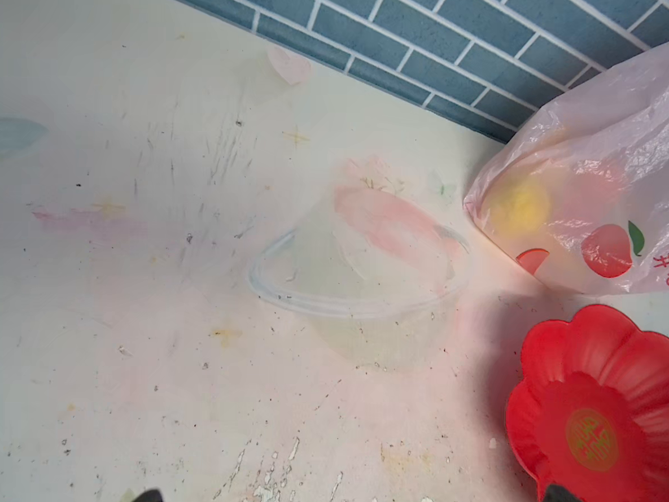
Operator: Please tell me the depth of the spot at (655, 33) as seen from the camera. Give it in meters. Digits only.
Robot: 0.465
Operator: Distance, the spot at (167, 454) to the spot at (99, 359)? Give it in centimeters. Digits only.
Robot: 8.3
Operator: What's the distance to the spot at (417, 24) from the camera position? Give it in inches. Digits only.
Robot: 18.9
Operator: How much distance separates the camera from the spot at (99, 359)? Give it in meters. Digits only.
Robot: 0.283
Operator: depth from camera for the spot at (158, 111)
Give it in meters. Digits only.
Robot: 0.385
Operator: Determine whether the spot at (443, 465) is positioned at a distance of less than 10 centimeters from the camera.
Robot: no
